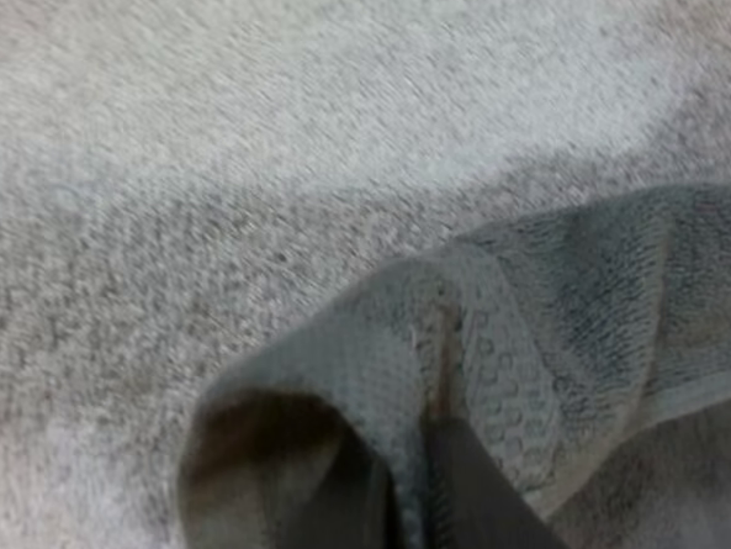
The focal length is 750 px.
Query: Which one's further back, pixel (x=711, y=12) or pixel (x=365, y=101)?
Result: pixel (x=711, y=12)
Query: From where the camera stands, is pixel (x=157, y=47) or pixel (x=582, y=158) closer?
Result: pixel (x=157, y=47)
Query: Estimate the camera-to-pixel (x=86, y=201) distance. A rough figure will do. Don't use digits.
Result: nineteen centimetres
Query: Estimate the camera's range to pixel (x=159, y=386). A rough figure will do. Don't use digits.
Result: twenty centimetres
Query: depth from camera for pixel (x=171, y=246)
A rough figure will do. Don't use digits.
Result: twenty centimetres
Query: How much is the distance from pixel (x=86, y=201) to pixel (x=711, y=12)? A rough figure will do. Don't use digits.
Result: twenty-two centimetres
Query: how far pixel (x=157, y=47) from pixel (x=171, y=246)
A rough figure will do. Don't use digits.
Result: five centimetres
